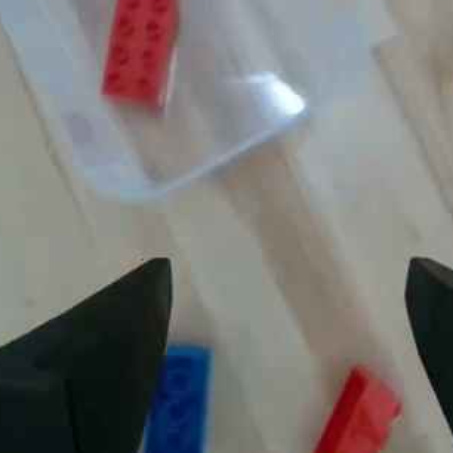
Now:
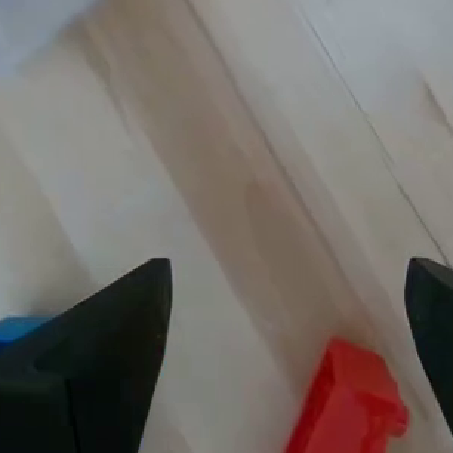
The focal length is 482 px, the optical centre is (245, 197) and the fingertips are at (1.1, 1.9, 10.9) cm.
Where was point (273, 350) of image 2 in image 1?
[319, 374]
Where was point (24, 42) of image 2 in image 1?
[181, 178]
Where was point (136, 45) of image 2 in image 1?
[254, 187]
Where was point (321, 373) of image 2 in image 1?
[346, 390]
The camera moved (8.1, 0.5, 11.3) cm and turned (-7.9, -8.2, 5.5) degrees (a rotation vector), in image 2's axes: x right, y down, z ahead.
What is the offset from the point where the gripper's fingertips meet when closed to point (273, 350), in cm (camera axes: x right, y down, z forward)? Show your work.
Match in image 1: (319, 374)
Lens distortion: small
Without the rotation = (319, 374) rotated by (7.9, 8.2, -5.5) degrees = (401, 295)
Parallax in x = 401 − 273 = 128 px
Pixels from centre = 401 − 245 = 156 px
Depth = (focal length × move right − pixels from centre × move ahead) / parallax = (482 × 8.1 − 156 × 11.3) / 128 = (3904.2 − 1762.8) / 128 = 2141.4 / 128 = 16.7 cm
Right of the camera = (x − centre x) × depth / focal length = (273 − 245) × 16.7 / 482 = 1.0 cm
Down from the camera = (y − centre y) × depth / focal length = (350 − 197) × 16.7 / 482 = 5.3 cm
From the fingertips = (right, down, depth) − fingertips = (1.0, 5.3, 16.7) − (1.1, 1.9, 10.9) = (-0.1, 3.4, 5.8) cm
Between the fingers? no
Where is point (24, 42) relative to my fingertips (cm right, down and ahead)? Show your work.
Match in image 1: (181, 178)
Lens distortion: small
Without the rotation = (181, 178) rotated by (7.9, 8.2, -5.5) degrees = (245, 114)
Parallax in x = 245 − 24 = 221 px
Pixels from centre = 245 − 245 = 0 px
Depth = (focal length × move right − pixels from centre × move ahead) / parallax = (482 × 8.1 − 0 × 11.3) / 221 = (3904.2 − 0) / 221 = 3904.2 / 221 = 17.7 cm
Right of the camera = (x − centre x) × depth / focal length = (24 − 245) × 17.7 / 482 = -8.1 cm
Down from the camera = (y − centre y) × depth / focal length = (42 − 197) × 17.7 / 482 = -5.7 cm
From the fingertips = (right, down, depth) − fingertips = (-8.1, -5.7, 17.7) − (1.1, 1.9, 10.9) = (-9.2, -7.6, 6.8) cm
Between the fingers? no
